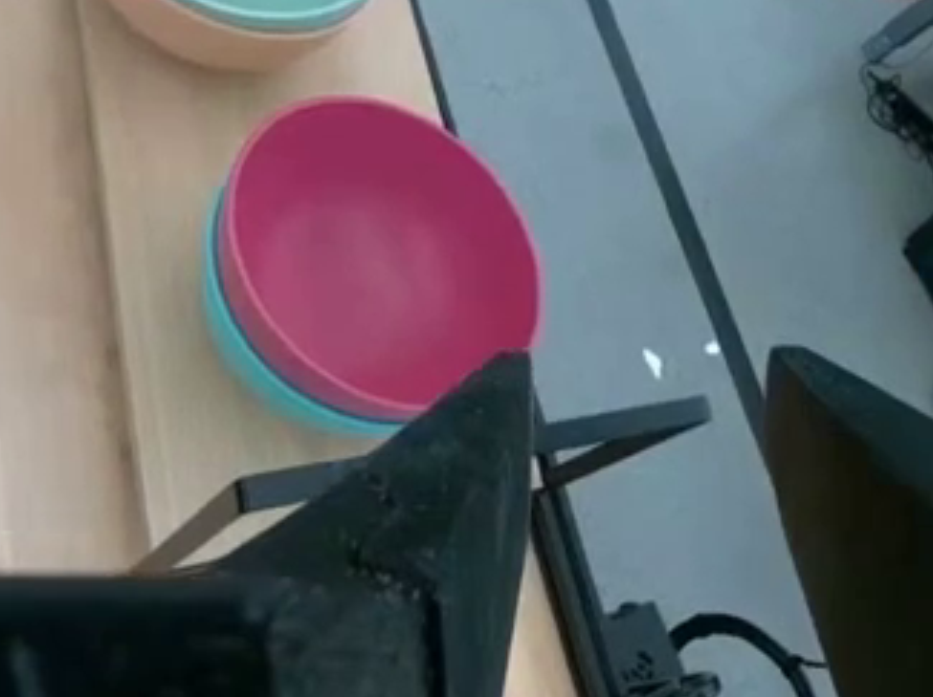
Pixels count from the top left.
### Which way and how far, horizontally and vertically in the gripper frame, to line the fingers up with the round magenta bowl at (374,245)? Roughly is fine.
The sideways and vertical offset from the gripper's axis to the round magenta bowl at (374,245) is 10 centimeters left and 11 centimeters down.

